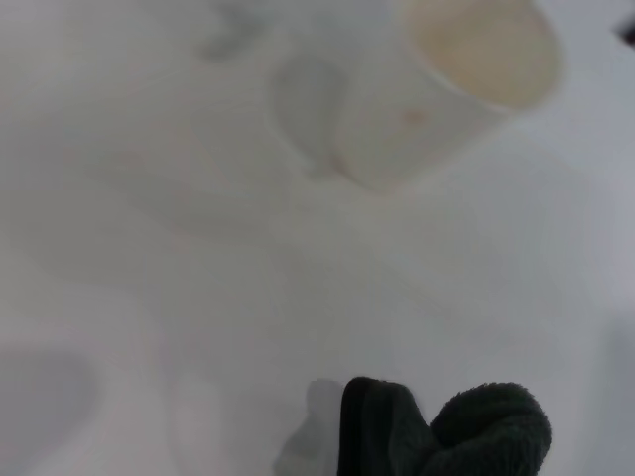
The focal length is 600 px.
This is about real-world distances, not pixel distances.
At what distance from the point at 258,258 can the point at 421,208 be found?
0.089 m

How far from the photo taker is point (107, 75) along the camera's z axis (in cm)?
25.0

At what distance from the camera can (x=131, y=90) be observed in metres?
0.252

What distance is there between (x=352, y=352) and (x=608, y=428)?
0.132m

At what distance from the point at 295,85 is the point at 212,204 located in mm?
79

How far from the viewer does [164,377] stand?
0.213m

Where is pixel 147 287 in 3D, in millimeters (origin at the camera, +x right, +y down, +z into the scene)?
(-60, 17, 223)

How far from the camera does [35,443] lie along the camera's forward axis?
0.624 ft

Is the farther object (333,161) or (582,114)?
(582,114)

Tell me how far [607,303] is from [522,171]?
0.081 metres

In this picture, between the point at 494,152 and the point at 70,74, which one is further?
the point at 494,152

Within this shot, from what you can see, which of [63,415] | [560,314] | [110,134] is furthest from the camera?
[560,314]

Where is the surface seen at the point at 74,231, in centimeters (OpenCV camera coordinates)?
(-8.5, -0.3, 22.1)

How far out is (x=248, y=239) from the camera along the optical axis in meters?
0.247

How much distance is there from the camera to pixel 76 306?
0.211m

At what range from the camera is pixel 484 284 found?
286 millimetres

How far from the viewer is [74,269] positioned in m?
0.216

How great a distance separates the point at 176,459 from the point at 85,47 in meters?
0.167

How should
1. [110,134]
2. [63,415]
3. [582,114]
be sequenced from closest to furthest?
[63,415] → [110,134] → [582,114]

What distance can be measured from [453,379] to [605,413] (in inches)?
3.28

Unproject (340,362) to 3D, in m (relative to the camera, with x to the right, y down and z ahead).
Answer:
(0.012, 0.049, 0.242)

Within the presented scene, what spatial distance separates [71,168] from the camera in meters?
0.229
